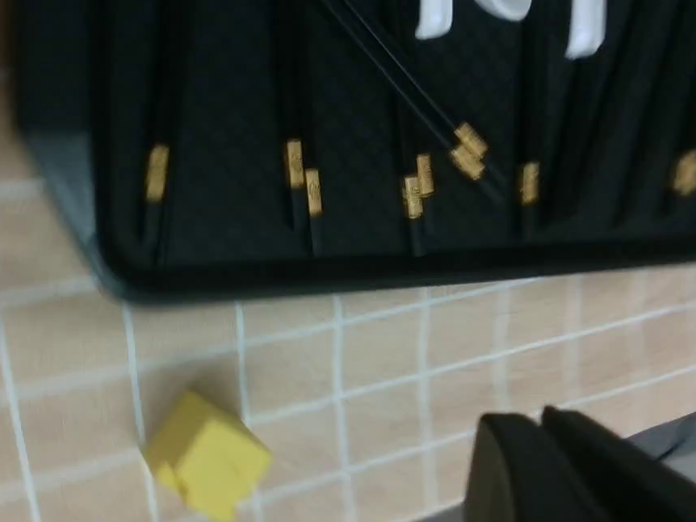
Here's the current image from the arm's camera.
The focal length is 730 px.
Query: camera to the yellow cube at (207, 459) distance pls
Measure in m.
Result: It's about 0.295 m away.
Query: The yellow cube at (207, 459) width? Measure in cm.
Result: Around 4.8 cm, I'd say.
